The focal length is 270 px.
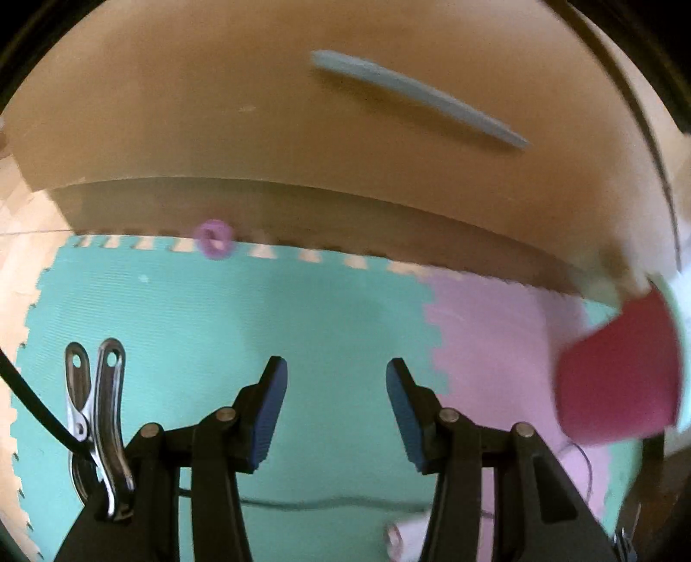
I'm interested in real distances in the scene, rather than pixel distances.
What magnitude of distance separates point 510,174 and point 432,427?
21.2 cm

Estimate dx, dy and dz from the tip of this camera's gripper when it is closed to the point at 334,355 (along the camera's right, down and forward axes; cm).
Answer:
(-0.2, 2.3, 11.6)

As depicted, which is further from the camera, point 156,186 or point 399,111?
point 156,186

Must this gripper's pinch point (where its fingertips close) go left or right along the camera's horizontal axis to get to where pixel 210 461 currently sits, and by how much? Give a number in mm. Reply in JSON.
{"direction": "left", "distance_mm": 33}

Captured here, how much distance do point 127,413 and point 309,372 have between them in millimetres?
183

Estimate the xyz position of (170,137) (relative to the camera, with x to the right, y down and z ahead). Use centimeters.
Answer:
(-12.6, -11.9, 14.5)

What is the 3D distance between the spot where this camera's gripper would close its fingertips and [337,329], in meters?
0.13

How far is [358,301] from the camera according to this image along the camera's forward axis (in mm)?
280

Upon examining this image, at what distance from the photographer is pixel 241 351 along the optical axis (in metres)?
0.23

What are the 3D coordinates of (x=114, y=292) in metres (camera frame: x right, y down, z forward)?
(-0.241, -0.002, 0.214)

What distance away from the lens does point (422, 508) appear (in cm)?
18.7

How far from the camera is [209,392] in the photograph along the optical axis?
0.662ft

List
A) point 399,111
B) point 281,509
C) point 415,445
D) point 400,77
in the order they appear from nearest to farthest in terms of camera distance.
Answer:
point 415,445, point 400,77, point 399,111, point 281,509

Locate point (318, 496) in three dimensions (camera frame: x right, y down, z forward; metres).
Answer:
(-0.016, 0.174, 0.180)

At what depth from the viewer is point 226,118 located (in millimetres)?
141

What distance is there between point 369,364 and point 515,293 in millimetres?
288

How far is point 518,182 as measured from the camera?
17.9 centimetres

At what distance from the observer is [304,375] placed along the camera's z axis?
231mm

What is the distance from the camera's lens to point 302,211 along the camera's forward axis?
0.26 m

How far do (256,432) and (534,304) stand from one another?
0.47m

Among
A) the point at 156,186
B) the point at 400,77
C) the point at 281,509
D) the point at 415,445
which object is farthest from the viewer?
the point at 156,186

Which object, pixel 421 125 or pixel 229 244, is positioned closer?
pixel 421 125

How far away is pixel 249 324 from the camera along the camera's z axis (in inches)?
9.46

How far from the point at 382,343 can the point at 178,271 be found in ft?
0.75

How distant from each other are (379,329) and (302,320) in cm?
7.9

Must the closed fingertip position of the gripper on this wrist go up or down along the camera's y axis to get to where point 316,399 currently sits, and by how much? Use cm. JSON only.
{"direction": "down", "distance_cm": 5.9}

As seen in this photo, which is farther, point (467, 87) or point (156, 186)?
point (156, 186)
